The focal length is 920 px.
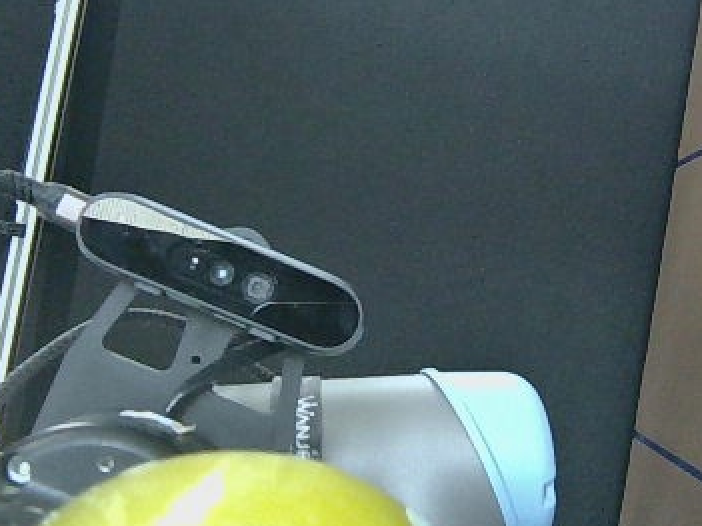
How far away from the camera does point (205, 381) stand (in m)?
0.325

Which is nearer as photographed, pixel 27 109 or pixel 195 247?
pixel 195 247

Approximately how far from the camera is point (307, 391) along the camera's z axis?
40.7 cm

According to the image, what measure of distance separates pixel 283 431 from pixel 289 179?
3.507ft

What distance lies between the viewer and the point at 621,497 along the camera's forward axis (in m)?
1.335

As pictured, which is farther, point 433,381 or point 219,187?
point 219,187

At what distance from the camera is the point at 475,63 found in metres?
1.375

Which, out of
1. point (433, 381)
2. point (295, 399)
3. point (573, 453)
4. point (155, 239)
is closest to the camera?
point (155, 239)

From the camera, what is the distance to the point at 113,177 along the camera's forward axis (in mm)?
1412

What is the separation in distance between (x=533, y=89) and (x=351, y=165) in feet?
0.971

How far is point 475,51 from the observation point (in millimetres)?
1375

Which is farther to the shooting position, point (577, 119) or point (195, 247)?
point (577, 119)

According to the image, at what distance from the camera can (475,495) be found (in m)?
0.397

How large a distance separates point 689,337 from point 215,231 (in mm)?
965

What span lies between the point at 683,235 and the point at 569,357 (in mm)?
249

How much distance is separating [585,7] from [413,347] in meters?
0.572

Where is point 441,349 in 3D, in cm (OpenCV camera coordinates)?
(13.4, 12.8, 137.3)

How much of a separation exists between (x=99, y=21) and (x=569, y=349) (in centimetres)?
85.7

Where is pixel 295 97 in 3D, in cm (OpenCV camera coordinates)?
(-8.4, -25.0, 139.6)

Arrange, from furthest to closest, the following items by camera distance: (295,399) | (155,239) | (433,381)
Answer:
1. (433,381)
2. (295,399)
3. (155,239)

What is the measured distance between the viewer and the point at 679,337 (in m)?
1.180

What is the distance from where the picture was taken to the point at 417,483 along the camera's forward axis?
1.281 ft

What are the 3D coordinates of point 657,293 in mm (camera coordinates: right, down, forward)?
(447, 44, 1322)
